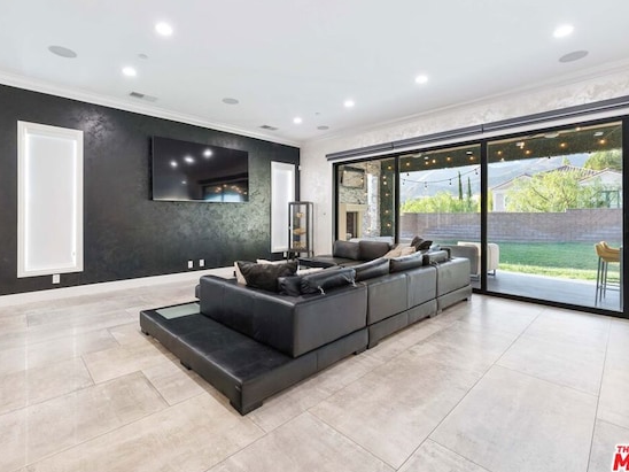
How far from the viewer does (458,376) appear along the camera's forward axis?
2501 mm

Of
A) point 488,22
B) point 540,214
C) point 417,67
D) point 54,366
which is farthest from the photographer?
point 540,214

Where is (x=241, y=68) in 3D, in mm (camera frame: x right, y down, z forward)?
(-905, -2058, 3874)

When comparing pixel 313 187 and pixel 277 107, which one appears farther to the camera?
pixel 313 187

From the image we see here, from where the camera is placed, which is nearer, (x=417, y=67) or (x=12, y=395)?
(x=12, y=395)

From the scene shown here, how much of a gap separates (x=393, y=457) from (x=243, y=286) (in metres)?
1.63

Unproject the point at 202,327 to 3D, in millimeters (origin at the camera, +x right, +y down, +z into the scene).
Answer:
(-986, 804, 2728)

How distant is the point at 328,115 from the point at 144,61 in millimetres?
3105

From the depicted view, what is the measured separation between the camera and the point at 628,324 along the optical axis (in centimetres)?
379

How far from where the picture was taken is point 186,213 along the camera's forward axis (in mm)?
5806

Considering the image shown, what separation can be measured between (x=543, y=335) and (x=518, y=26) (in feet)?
10.0

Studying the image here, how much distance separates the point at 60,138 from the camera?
4.43m

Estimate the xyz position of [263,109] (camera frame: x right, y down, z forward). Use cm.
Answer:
(-88, -215, 539)

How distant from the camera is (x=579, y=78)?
4172 millimetres

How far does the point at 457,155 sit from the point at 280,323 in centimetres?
465

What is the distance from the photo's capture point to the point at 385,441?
1.76 metres

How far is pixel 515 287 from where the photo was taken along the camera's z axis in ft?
16.9

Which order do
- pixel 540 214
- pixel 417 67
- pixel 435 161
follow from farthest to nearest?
1. pixel 435 161
2. pixel 540 214
3. pixel 417 67

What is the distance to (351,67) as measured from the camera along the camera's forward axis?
3.92 m

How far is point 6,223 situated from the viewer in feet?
13.2

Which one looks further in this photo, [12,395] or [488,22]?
[488,22]

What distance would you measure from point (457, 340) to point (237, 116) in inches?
196

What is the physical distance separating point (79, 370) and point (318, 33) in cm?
371
